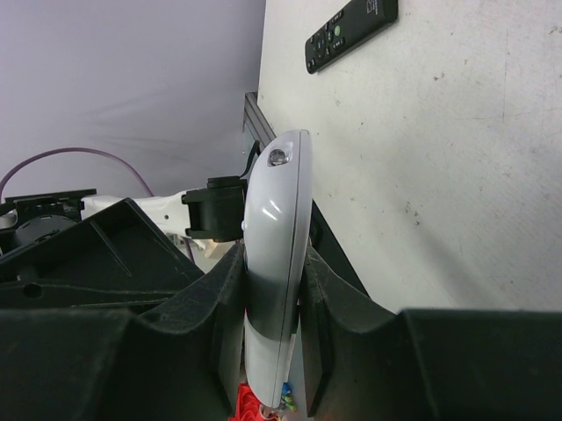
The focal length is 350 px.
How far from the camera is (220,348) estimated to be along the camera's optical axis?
0.251 feet

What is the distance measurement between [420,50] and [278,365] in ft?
0.762

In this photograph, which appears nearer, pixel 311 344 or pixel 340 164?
pixel 311 344

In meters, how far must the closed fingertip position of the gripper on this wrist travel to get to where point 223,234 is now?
0.320

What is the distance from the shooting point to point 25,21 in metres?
0.517

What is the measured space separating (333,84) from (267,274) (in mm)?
311

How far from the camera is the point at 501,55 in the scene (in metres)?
0.191

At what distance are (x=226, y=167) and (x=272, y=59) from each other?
0.316 metres

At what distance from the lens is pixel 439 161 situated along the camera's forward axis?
0.244 meters

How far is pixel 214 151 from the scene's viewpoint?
771 millimetres

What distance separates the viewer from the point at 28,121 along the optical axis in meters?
0.607

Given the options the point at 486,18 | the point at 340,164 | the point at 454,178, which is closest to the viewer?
the point at 486,18

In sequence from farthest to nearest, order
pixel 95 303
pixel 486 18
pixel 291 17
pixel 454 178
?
pixel 291 17, pixel 454 178, pixel 486 18, pixel 95 303

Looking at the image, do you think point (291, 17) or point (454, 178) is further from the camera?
point (291, 17)

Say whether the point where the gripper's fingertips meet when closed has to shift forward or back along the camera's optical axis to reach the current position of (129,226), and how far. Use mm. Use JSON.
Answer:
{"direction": "forward", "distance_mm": 49}

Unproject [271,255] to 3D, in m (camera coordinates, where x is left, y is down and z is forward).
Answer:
(0.002, 0.015, 0.108)

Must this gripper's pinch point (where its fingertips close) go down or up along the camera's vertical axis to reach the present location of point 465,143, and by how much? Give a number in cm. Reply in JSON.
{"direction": "up", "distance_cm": 6.1}

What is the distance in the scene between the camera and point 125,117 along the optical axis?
657 mm

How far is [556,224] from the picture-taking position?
0.174 m

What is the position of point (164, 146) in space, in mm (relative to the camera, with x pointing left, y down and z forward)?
(240, -133, 723)

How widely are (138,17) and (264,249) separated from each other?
0.600 metres

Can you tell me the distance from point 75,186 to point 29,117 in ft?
0.524

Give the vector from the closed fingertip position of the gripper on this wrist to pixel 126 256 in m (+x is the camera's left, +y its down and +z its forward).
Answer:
(0.077, 0.006, 0.032)

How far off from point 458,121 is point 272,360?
18.8 cm

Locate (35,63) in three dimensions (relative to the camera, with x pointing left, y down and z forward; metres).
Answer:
(0.396, -0.237, 0.555)

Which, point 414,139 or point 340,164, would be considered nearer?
point 414,139

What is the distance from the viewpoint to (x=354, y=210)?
0.365 m
